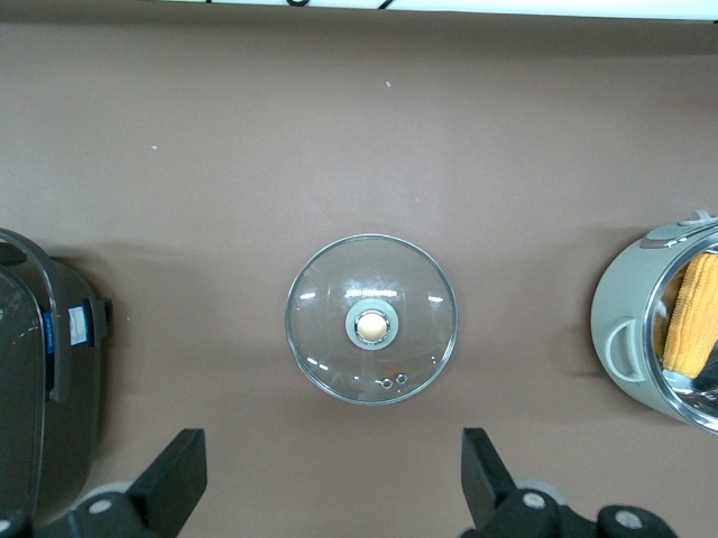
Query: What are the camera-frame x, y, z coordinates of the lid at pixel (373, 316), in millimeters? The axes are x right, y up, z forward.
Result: (14, -55, 562)
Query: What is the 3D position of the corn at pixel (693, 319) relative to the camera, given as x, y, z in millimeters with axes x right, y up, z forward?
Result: (380, -53, 494)
